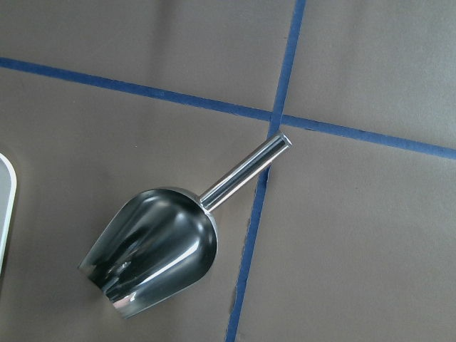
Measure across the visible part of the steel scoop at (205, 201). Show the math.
Real size ≈ 23.1 cm
Edge pixels: (105, 294), (281, 132)
Apparent size = √((281 - 105)² + (294 - 132)²) = 239 px
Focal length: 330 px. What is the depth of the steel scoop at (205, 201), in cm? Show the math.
Depth = focal length · real size / apparent size = 330 · 23.1 / 239 = 31.9 cm
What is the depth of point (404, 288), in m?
0.344
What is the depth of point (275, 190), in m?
0.338
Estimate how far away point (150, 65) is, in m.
0.331
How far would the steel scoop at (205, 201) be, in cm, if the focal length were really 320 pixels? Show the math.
Depth = focal length · real size / apparent size = 320 · 23.1 / 239 = 30.9 cm
